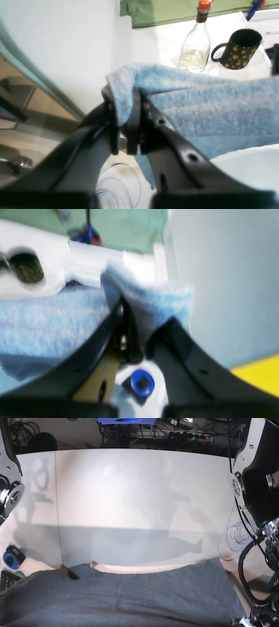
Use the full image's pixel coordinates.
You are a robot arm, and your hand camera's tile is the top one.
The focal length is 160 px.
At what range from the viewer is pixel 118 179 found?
0.45m

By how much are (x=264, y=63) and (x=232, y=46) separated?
0.14m

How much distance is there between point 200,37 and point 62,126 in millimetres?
565

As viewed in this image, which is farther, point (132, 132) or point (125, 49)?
point (125, 49)

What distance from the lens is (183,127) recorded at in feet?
0.45

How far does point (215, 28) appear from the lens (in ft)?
2.19

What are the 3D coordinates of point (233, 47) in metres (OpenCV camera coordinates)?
(0.280, -0.171, 0.496)

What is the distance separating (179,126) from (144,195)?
1.174ft

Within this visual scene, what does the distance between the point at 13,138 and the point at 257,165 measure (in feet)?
2.75

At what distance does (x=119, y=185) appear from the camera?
1.439 ft

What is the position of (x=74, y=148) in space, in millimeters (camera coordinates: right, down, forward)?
(-27, 18, 64)

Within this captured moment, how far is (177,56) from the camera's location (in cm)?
61.8

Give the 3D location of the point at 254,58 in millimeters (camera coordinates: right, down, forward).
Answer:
(387, -156, 563)

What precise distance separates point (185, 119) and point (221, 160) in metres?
0.37

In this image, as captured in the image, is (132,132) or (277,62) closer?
(132,132)

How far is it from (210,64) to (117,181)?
1.667ft

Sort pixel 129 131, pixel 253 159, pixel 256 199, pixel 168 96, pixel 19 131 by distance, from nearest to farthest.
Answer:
pixel 256 199
pixel 129 131
pixel 168 96
pixel 253 159
pixel 19 131

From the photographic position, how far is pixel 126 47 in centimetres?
69.3

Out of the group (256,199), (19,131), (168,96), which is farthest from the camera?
(19,131)

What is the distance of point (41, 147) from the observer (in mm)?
554

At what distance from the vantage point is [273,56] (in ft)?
1.81

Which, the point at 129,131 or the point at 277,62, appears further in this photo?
the point at 277,62

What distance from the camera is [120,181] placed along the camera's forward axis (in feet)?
1.45
